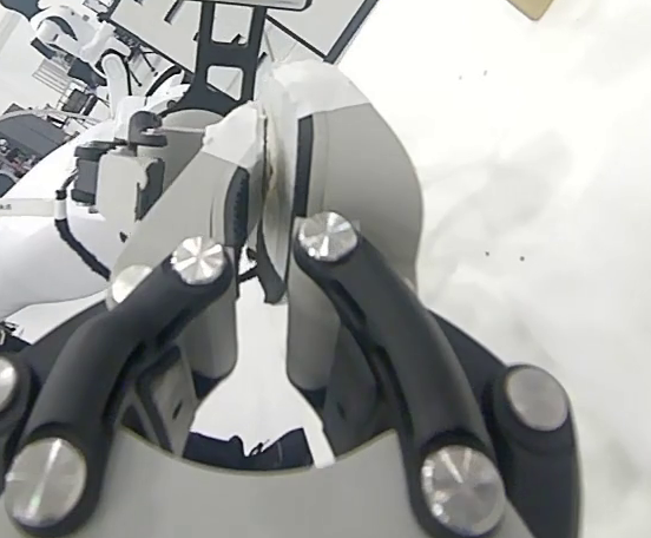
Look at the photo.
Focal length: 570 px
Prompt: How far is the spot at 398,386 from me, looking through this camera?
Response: Around 7.8 cm

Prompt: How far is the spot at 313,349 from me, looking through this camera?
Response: Around 10.0 cm

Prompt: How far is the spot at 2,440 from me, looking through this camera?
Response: Around 6.9 cm

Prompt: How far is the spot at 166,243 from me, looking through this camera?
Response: Around 8.9 cm

